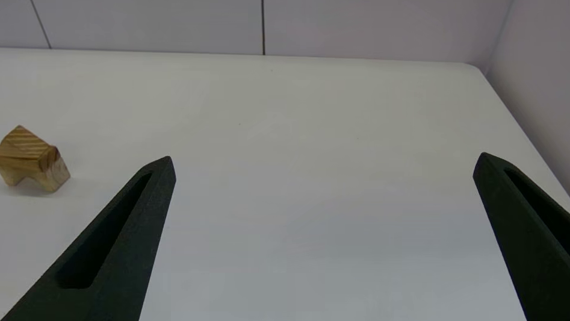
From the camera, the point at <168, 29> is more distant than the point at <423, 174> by 24.3 cm.
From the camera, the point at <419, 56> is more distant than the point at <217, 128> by 16.0 cm.
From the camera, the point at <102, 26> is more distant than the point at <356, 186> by 26.3 cm.
